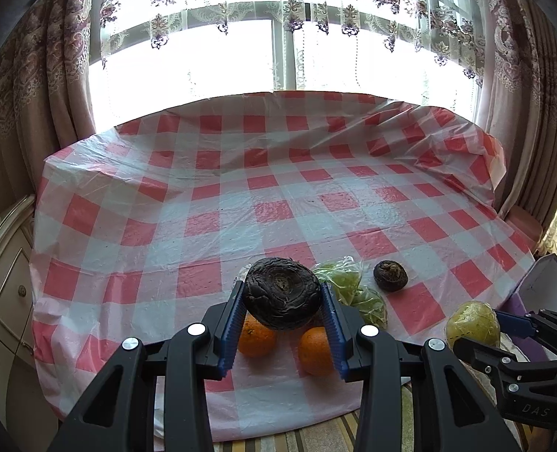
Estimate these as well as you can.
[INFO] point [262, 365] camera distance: 171 millimeters
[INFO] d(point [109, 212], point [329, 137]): 533 millimeters
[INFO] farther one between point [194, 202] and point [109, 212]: point [194, 202]
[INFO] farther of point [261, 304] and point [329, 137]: point [329, 137]
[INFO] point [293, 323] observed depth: 106 millimeters
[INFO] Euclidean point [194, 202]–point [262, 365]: 315 millimeters
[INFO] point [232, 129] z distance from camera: 537 millimeters
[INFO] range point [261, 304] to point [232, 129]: 530 millimeters
